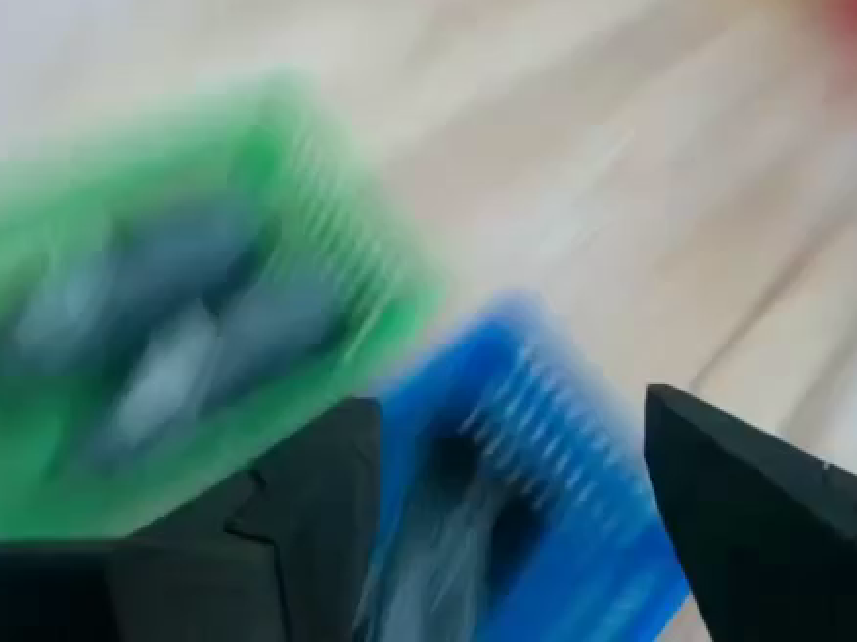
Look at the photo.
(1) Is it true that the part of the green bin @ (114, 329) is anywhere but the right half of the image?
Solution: yes
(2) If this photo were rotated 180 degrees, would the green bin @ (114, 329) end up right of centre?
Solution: yes
